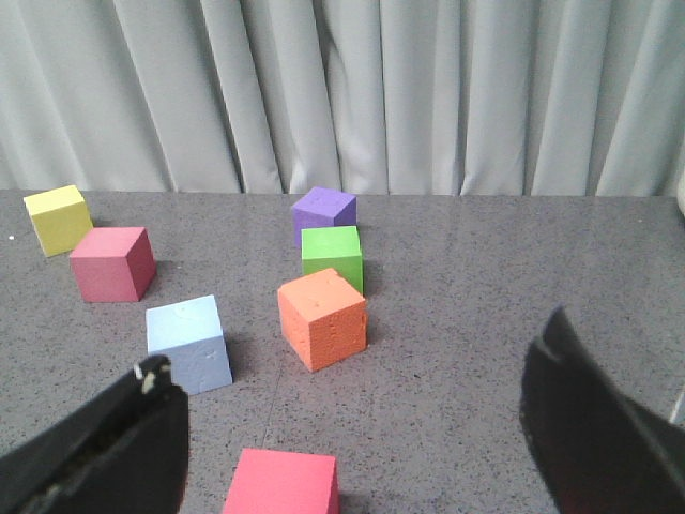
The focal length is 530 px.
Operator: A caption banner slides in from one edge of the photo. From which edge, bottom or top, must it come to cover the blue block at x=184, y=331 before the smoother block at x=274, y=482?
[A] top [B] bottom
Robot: A
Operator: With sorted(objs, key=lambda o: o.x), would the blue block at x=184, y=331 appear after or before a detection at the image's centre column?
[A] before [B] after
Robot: A
